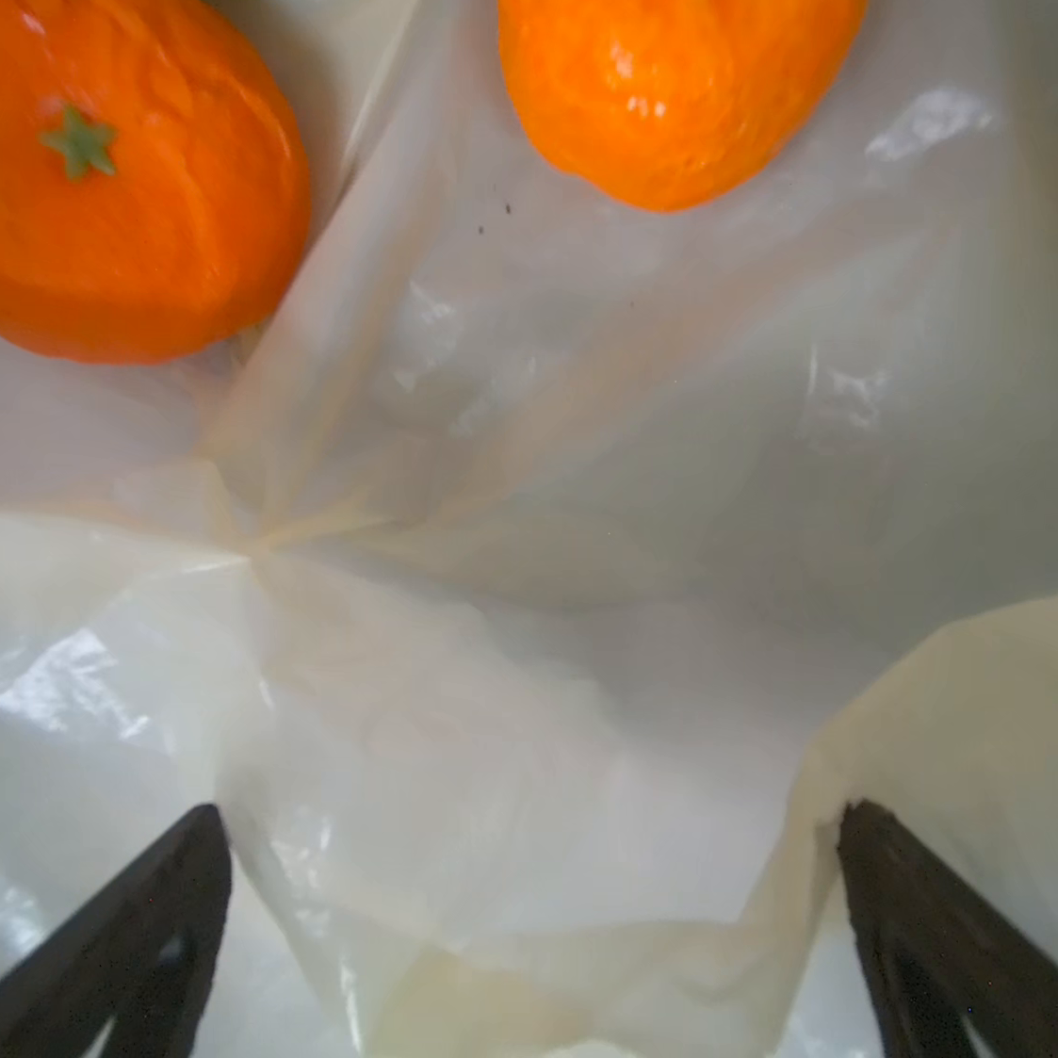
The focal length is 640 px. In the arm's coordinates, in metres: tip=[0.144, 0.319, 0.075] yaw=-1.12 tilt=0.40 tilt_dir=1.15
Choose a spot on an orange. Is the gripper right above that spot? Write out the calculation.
Orange: at (69, 133)
Spot straight below the gripper: (603, 657)
Error right in the picture ≈ -0.078 m
Error up in the picture ≈ 0.099 m
Picture right, in the arm's axes = (cos(yaw), sin(yaw)) = (cos(-1.12), sin(-1.12)) = (0.436, -0.900)
Picture up, in the arm's axes = (-sin(yaw), cos(yaw)) = (0.900, 0.436)
Move = error right × picture right + error up × picture up = -0.078 × (0.436, -0.900) + 0.099 × (0.900, 0.436) = (0.055, 0.113) m
Goal = tip + move = (0.144, 0.319) + (0.055, 0.113) = (0.199, 0.432) m
Distance to move = √(0.055² + 0.113²) = 0.126 m
Lined up (within 0.02 m)? 0.126 ≥ 0.02, so no
